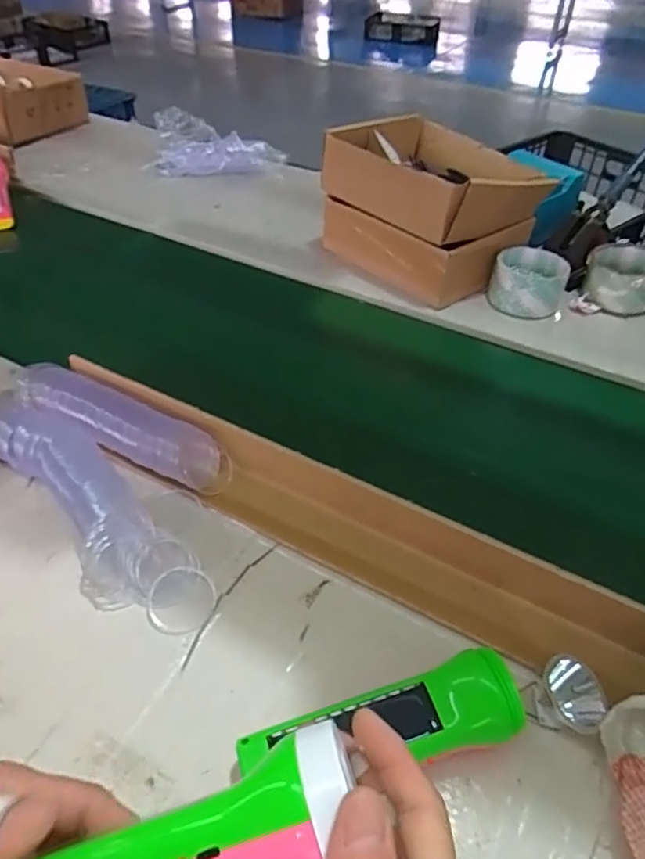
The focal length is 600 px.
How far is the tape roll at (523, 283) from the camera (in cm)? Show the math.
Opposite edges: (488, 282), (567, 282)
True size ≈ 9.4 cm
Apparent size = 567 - 488 = 79 px
Distance from the camera = focal length * true size / apparent size = 600 * 9.4 / 79 = 71.4 cm
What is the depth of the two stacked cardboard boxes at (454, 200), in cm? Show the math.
Opposite edges: (324, 134), (530, 237)
True size ≈ 29.1 cm
Apparent size = sqrt((530 - 324)^2 + (237 - 134)^2) = 230 px
Distance from the camera = focal length * true size / apparent size = 600 * 29.1 / 230 = 75.9 cm
